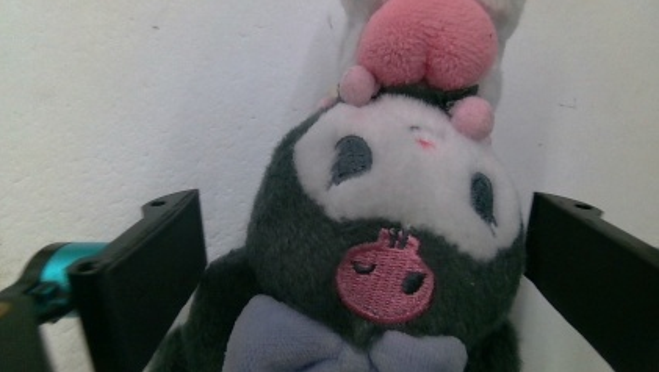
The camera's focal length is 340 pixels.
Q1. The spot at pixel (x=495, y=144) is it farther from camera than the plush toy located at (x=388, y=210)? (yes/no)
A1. Yes

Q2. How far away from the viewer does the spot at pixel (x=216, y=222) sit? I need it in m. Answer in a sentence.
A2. The spot at pixel (x=216, y=222) sits about 0.117 m away.

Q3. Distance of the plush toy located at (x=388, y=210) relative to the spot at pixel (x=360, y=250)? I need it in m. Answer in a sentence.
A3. They're about 0.010 m apart.

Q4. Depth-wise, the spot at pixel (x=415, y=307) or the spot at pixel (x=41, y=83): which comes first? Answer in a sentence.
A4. The spot at pixel (x=415, y=307) is the nearer one.

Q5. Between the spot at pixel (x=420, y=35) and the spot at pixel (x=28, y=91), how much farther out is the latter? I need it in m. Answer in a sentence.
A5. It's 0.053 m farther away.

